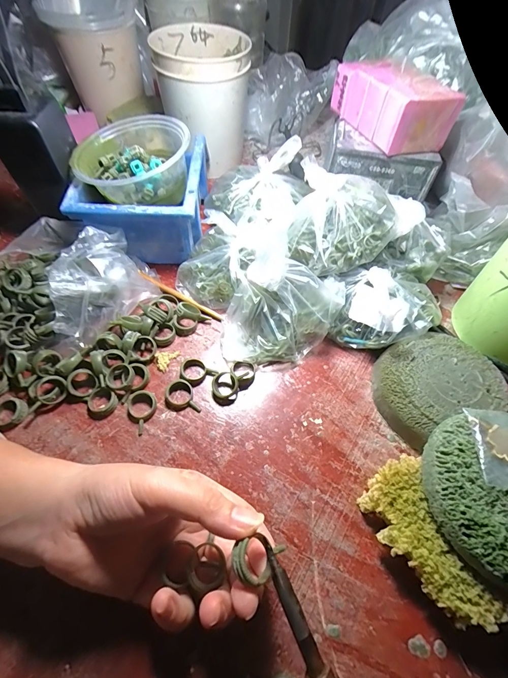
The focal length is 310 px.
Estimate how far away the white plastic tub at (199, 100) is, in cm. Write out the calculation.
Endpoints: (210, 23), (210, 178)
Physical span ≈ 20.6 cm
Apparent span = 178 - 23 = 155 px
Distance from the camera = focal length · physical span / apparent span = 310 · 20.6 / 155 = 41.2 cm
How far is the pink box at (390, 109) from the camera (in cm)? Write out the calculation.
Endpoints: (331, 106), (463, 106)
Physical span ≈ 14.5 cm
Apparent span = 463 - 331 = 132 px
Distance from the camera = focal length · physical span / apparent span = 310 · 14.5 / 132 = 34.1 cm
